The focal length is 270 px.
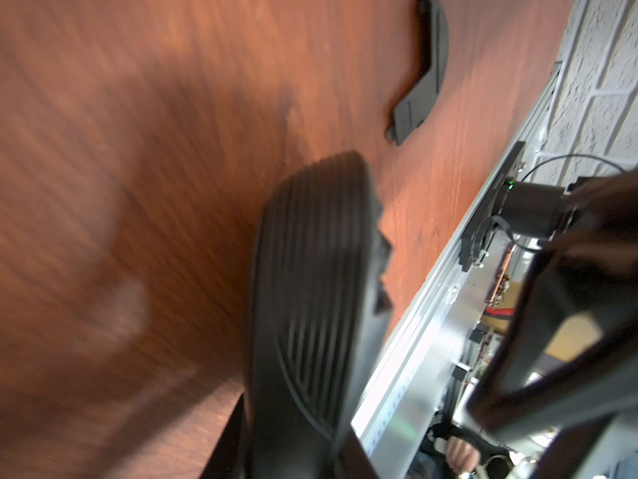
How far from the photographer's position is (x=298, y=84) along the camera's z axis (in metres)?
0.09

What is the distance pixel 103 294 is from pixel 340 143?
0.09 metres

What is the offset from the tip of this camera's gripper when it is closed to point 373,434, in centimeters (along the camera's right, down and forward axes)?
(6.8, 14.3, 19.7)

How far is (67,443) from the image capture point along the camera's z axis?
0.193 feet

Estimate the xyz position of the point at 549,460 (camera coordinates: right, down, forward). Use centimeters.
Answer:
(8.8, 8.0, 11.2)

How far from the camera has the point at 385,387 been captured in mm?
274

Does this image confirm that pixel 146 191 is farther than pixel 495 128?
No

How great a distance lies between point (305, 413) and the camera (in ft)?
0.22

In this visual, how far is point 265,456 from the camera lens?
2.34 inches

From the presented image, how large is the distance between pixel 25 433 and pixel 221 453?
0.04 meters

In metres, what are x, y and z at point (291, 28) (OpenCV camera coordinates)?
(-0.008, -0.057, 0.078)

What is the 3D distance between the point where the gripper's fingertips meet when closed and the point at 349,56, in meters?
0.12

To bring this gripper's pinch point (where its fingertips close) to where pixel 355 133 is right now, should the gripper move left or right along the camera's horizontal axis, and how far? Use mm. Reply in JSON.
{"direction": "right", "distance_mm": 25}

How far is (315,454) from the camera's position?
67 millimetres

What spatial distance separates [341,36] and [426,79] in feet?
0.21

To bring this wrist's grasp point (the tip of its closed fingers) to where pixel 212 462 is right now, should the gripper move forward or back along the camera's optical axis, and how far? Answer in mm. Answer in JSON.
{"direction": "back", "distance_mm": 36}

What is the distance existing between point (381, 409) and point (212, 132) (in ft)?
0.99

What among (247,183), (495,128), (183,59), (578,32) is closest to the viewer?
(183,59)

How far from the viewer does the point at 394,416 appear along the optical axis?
1.125ft

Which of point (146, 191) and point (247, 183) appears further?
point (247, 183)

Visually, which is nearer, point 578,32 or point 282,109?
point 282,109

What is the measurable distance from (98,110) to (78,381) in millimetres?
58

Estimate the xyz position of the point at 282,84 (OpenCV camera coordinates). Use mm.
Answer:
(-11, -44, 81)

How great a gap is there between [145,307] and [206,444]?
0.07m

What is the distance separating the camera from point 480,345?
2.445 feet

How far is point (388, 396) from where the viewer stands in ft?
0.94

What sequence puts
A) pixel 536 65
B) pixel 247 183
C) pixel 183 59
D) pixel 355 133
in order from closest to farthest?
pixel 183 59
pixel 247 183
pixel 355 133
pixel 536 65
